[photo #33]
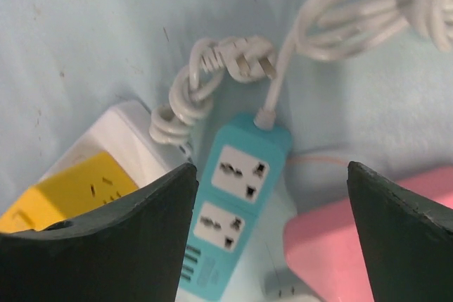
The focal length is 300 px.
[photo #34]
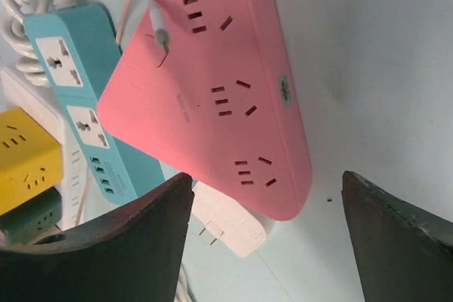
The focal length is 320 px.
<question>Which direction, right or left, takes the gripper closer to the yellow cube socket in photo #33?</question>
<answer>left</answer>
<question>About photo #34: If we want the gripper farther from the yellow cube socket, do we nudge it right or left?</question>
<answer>right</answer>
